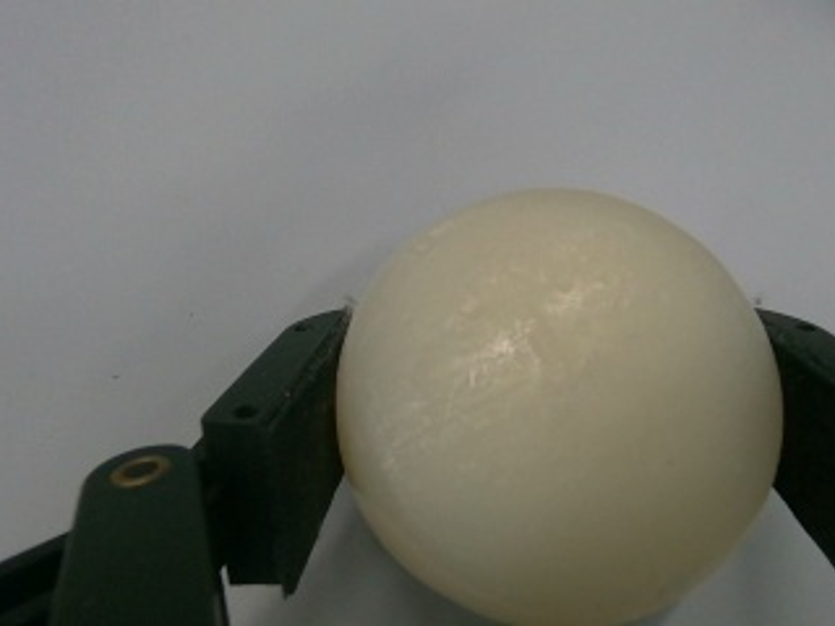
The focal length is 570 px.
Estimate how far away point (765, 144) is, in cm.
13.9
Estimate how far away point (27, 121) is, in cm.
13.8
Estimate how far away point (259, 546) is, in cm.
6.9
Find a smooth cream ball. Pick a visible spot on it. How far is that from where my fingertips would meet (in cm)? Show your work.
Where the fingertips would meet: at (533, 350), depth ≈ 11.4 cm
Smooth cream ball: at (559, 408), depth ≈ 7.0 cm
Ahead = object depth - fingertip depth = 7.0 - 11.4 = -4.4 cm
Right of the fingertips ≈ 0.0 cm
Down from the fingertips ≈ 0.4 cm
Total distance = √(ahead² + right² + down²) = √((-4.4)² + 0.0² + 0.4²) = 4.4 cm
